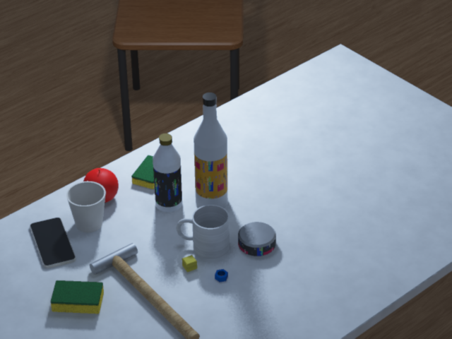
**Question:** Could you tell me how far apart the cube seen at (189, 263) and the cup seen at (87, 205) really are? Roughly is fine.
**Answer:** The distance is about 0.3 meters.

**Question:** How far back from the lens is the can seen at (256, 239)? Roughly is fine.
**Answer:** Somewhere near 2.7 meters.

**Question:** The cup seen at (87, 205) is how far from the camera? Roughly is fine.
**Answer:** It's roughly 2.8 meters from the lens.

**Question:** Depth reading at the cube seen at (189, 263)? Roughly is fine.
**Answer:** I'd say 2.6 meters.

**Question:** What is the true 3D distance from the can seen at (256, 239) to the point at (104, 159)? Roughly is fine.
**Answer:** Roughly 1.7 meters in a straight line.

**Question:** The point at (49, 260) or the point at (104, 159): which one is nearer the camera?
**Answer:** The point at (49, 260) is closer.

**Question:** Give the depth of the sponge seen at (77, 296) relative to the camera. Roughly is fine.
**Answer:** 2.5 meters or so.

